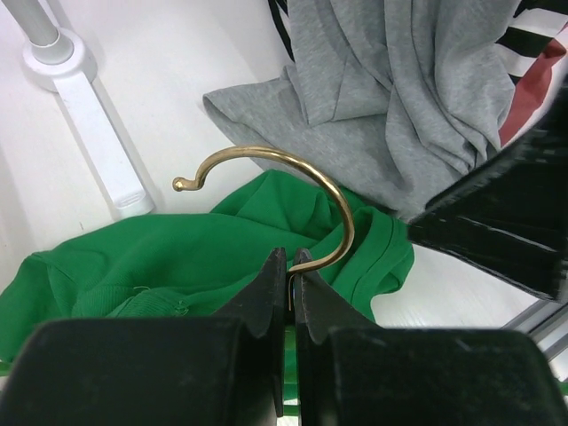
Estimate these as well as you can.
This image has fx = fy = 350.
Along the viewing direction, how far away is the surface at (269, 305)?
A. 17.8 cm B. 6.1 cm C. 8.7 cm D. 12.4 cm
C
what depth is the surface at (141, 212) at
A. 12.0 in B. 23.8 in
A
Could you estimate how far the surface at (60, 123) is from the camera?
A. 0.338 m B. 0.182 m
A
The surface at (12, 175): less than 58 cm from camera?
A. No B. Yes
B
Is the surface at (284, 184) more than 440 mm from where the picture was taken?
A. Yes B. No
B
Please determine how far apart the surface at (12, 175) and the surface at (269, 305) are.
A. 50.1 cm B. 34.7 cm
B
